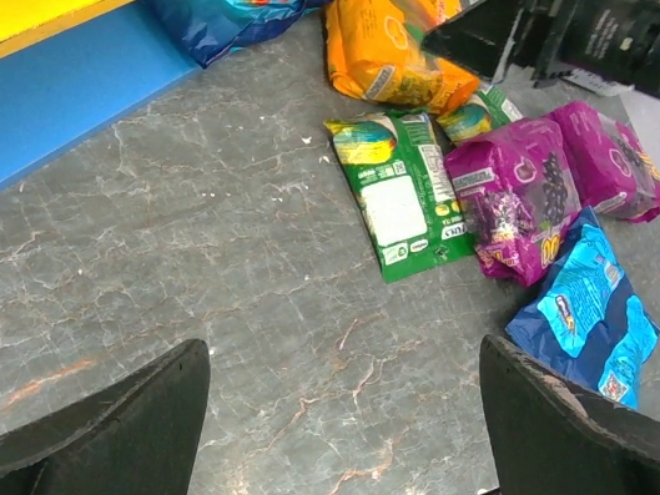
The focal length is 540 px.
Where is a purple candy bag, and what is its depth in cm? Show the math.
Pixel: (507, 168)
Edges: (496, 129), (545, 270)
Size in the image = sqrt((545 - 496)**2 + (270 - 129)**2) = 149 px
Physical size ~ 14.8 cm
Depth = focal length * physical size / size in the image = 540 * 14.8 / 149 = 53.6 cm
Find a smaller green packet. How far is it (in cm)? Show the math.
Pixel: (386, 145)
Edges: (374, 113), (430, 267)
Size in the image = sqrt((430 - 374)**2 + (267 - 113)**2) = 164 px
Physical size ~ 15.8 cm
Depth = focal length * physical size / size in the image = 540 * 15.8 / 164 = 52.0 cm
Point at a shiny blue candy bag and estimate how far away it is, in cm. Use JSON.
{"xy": [584, 328], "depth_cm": 54.8}
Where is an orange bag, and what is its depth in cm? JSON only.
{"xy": [382, 14], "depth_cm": 52.6}
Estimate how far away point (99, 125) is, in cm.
41.0
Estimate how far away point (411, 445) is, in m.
0.452
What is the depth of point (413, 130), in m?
0.538
